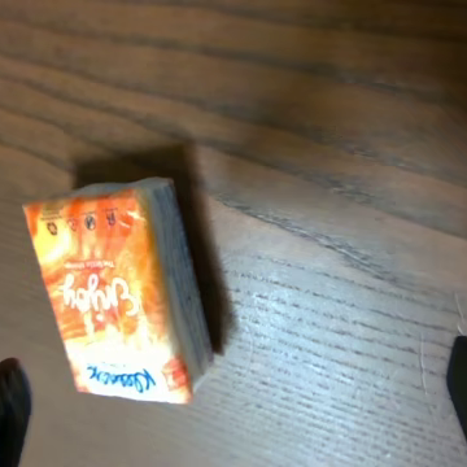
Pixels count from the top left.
With the gripper opened to 40 mm, will the small orange packet fit between the fingers? Answer in JSON. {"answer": false}
From the camera, how far is the small orange packet? (in millimeters) No need to be exact. Answer in JSON. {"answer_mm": 131}
